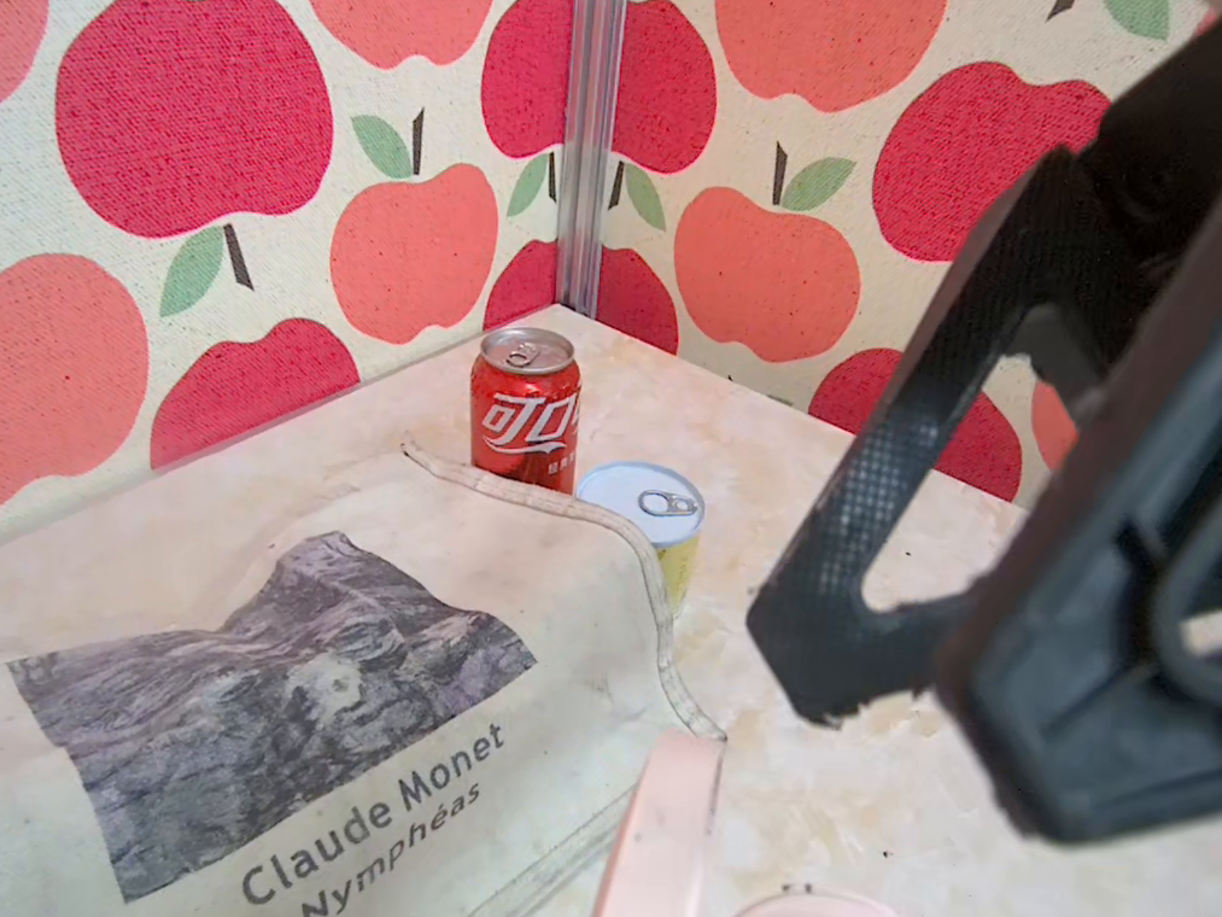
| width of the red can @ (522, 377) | 6.1 cm. |
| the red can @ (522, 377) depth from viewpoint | 44.9 cm. |
